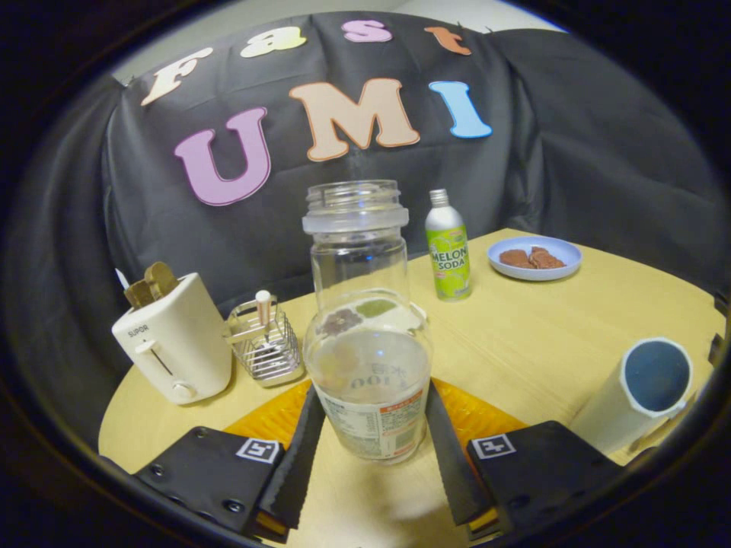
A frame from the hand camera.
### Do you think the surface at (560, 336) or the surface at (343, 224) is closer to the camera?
the surface at (343, 224)

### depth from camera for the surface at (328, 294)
~10 cm

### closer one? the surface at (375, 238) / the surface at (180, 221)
the surface at (375, 238)

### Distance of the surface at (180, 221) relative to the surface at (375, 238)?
~67 cm

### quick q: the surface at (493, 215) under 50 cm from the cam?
no

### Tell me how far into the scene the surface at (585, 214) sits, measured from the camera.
~64 cm

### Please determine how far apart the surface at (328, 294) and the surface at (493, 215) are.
~83 cm

